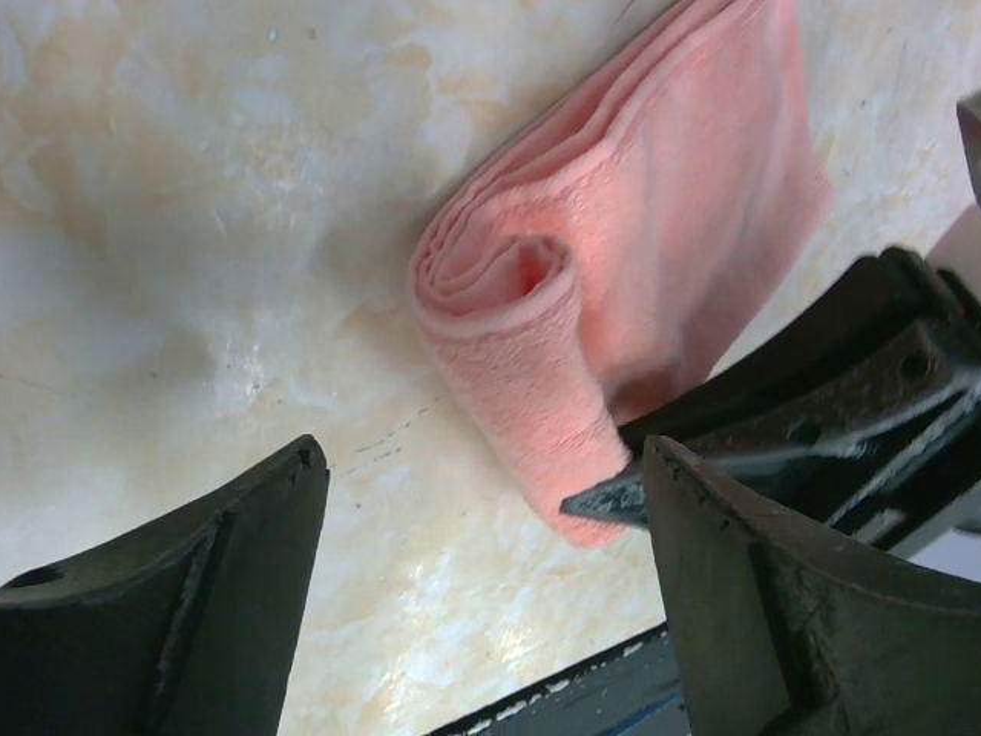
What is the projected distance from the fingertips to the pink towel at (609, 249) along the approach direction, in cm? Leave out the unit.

7.6

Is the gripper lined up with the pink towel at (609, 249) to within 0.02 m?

No.

